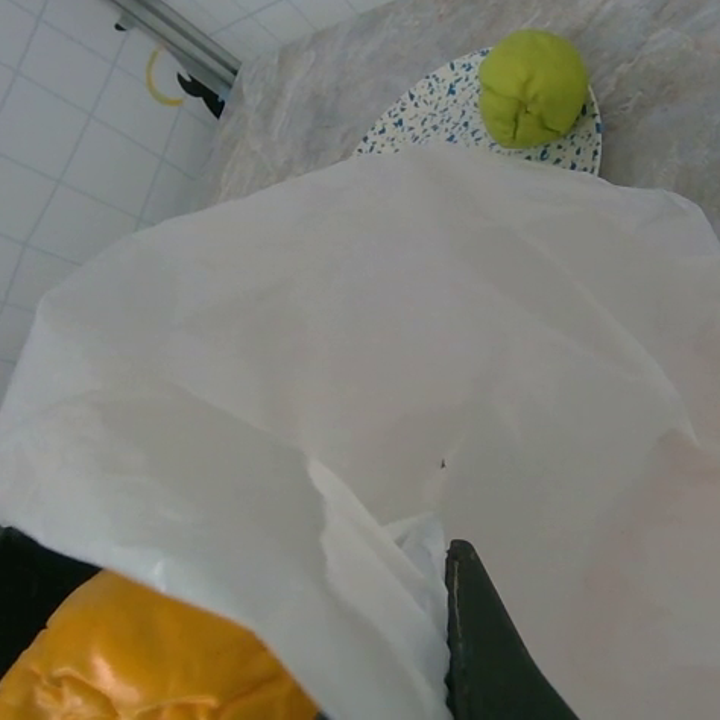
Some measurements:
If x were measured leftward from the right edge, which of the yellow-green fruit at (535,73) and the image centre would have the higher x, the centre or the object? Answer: the centre
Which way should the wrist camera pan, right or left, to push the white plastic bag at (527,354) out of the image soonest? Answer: left
